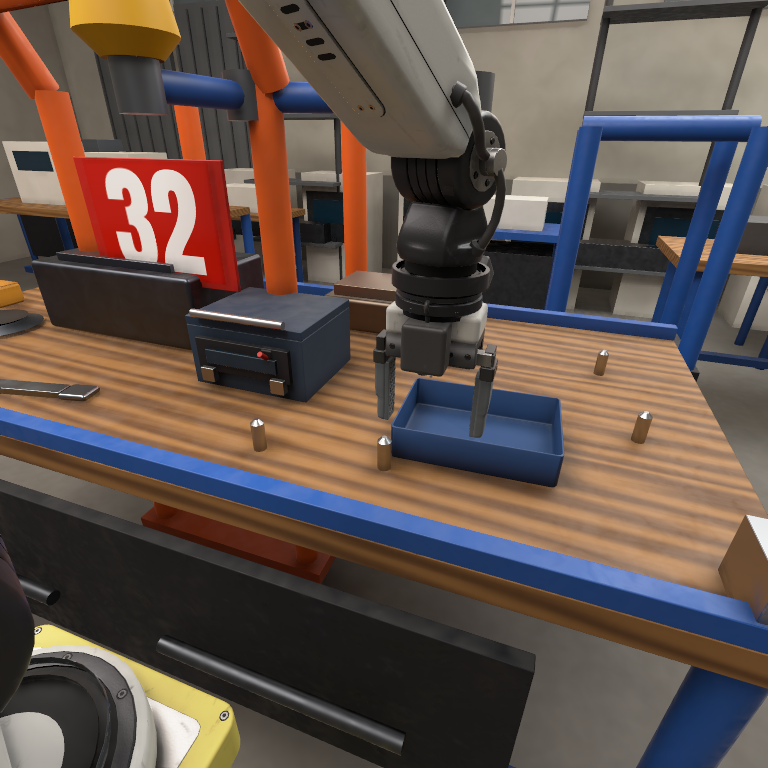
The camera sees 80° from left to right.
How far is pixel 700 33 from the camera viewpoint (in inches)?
145.15

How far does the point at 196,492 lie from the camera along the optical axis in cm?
66.9

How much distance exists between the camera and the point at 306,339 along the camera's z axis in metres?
0.854

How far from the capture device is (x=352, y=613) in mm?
635

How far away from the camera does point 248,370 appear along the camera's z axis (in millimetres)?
896

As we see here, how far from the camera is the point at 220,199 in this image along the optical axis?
0.952 m

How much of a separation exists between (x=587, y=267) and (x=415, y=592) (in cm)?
320.7

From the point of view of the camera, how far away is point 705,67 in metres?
3.764

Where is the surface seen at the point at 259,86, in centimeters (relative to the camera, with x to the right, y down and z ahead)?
(-23.1, -55.1, 84.5)

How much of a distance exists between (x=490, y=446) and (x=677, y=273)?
1.308 m

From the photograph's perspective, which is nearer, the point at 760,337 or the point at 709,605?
the point at 709,605

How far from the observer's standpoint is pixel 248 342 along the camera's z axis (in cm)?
88.0

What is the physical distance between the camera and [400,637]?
0.622 metres

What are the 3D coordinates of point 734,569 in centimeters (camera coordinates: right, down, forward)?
(39.4, 20.9, 51.4)

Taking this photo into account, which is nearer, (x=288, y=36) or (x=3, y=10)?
(x=288, y=36)

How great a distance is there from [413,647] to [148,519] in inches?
51.58

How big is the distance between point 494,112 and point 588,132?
3.767 meters

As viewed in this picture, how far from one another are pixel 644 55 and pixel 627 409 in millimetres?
4448

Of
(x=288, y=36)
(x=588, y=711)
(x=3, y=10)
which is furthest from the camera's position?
(x=588, y=711)

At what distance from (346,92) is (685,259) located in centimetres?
167.7

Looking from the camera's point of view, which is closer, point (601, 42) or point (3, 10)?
point (3, 10)

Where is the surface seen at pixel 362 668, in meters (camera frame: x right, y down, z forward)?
(-0.032, 0.428, 0.687)

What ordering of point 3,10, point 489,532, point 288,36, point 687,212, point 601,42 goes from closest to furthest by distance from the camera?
point 288,36 → point 489,532 → point 3,10 → point 601,42 → point 687,212
